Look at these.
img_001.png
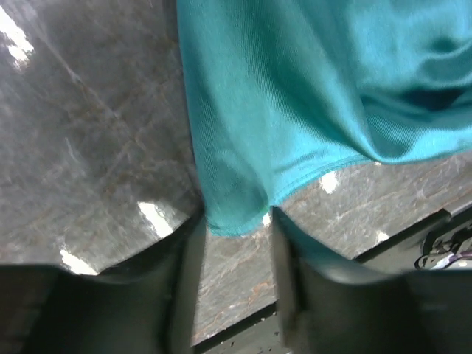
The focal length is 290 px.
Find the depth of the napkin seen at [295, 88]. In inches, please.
4.7
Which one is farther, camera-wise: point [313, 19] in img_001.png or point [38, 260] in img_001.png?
point [38, 260] in img_001.png
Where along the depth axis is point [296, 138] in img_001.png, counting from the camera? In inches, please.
5.4
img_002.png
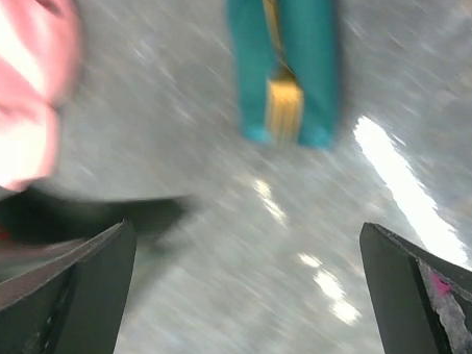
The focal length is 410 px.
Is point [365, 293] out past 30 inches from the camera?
no
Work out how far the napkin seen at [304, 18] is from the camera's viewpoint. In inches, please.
10.5
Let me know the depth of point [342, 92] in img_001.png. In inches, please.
4.7
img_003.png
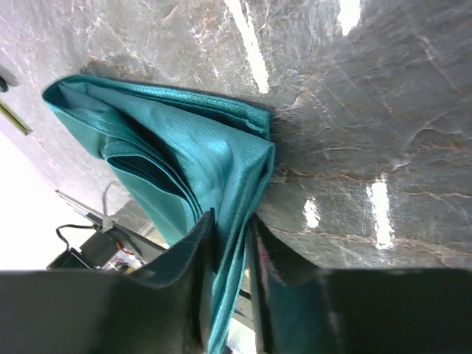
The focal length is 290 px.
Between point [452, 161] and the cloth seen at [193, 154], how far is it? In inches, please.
4.3
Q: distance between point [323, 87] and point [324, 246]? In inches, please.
3.6
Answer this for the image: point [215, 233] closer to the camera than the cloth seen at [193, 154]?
yes
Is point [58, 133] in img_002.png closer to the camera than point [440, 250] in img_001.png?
no
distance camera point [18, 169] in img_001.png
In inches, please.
4.0
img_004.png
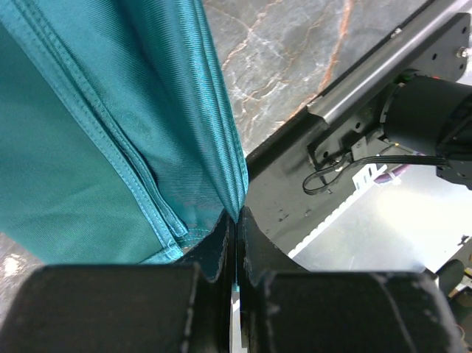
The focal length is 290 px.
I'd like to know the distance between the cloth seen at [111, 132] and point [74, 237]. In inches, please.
2.8
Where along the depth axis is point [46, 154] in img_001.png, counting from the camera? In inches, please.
4.0
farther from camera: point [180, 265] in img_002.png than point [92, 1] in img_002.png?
yes
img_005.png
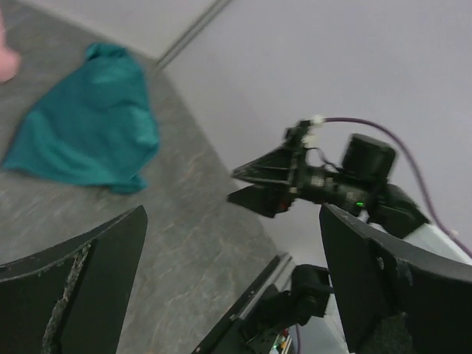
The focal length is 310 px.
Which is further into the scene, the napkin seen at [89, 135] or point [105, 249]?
napkin seen at [89, 135]
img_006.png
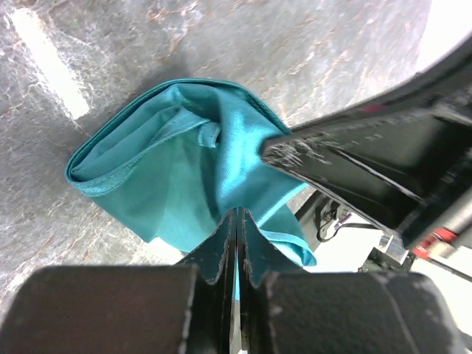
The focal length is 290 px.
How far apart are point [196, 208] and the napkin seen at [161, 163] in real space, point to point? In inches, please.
1.5
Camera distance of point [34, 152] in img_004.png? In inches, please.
5.9
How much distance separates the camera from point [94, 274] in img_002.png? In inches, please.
4.4
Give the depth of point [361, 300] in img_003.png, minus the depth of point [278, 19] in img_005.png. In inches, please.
-32.3
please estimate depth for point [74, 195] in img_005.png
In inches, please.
16.3
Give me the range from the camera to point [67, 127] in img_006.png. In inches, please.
5.0
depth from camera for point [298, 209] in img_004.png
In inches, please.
11.1
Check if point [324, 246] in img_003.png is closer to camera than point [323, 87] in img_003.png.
no
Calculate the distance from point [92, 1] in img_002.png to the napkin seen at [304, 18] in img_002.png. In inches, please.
9.0
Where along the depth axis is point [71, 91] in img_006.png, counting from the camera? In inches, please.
4.8
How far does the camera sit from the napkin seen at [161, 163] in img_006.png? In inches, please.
6.3
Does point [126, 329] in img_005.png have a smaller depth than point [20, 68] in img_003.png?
no
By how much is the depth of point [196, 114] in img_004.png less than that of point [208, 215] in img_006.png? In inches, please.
1.7
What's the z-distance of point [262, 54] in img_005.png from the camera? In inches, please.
34.5
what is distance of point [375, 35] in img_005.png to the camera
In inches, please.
30.0
